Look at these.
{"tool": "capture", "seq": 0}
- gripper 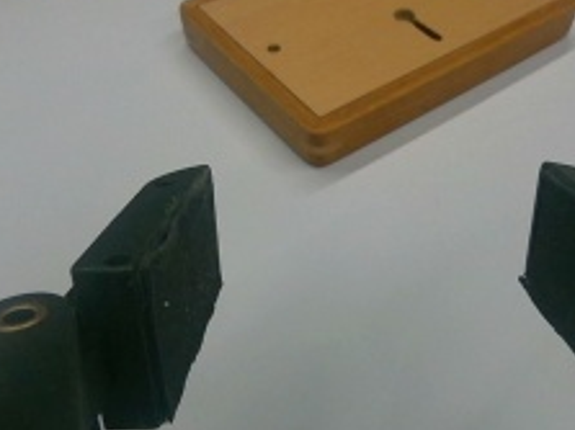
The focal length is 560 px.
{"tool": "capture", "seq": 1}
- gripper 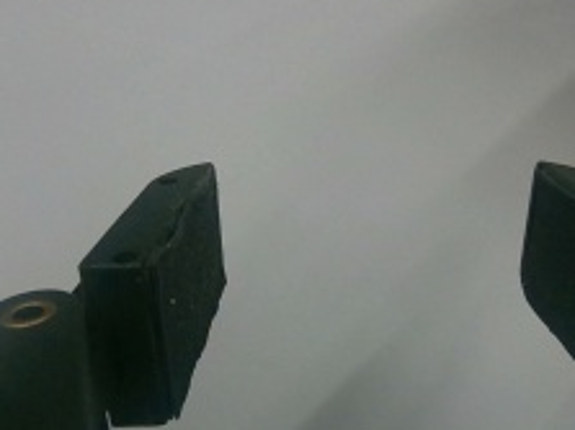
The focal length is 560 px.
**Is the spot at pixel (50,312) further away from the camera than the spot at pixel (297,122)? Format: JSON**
{"answer": false}

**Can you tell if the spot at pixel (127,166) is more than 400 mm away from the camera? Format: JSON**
{"answer": false}

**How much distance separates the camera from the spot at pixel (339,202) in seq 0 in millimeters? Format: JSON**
{"answer_mm": 243}

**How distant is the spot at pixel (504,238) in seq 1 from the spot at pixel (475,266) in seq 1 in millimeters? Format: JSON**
{"answer_mm": 16}

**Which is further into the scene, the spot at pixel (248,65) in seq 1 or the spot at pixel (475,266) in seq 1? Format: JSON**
{"answer": "spot at pixel (248,65) in seq 1"}

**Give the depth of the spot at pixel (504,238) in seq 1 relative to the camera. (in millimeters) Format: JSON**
{"answer_mm": 177}

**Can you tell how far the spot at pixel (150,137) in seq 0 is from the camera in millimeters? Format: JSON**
{"answer_mm": 279}

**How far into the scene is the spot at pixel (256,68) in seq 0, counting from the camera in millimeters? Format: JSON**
{"answer_mm": 275}

